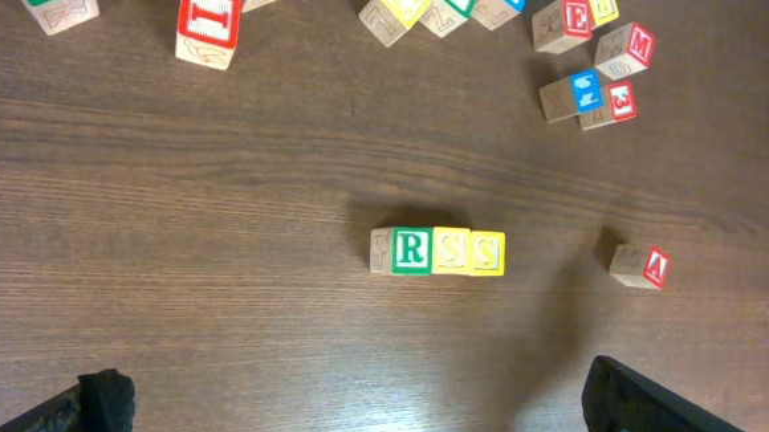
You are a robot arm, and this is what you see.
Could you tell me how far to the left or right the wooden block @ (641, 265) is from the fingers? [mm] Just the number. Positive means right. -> 257
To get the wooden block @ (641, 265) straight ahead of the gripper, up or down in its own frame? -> down
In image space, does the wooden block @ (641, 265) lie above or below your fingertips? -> above
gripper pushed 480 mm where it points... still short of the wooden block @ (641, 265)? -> no
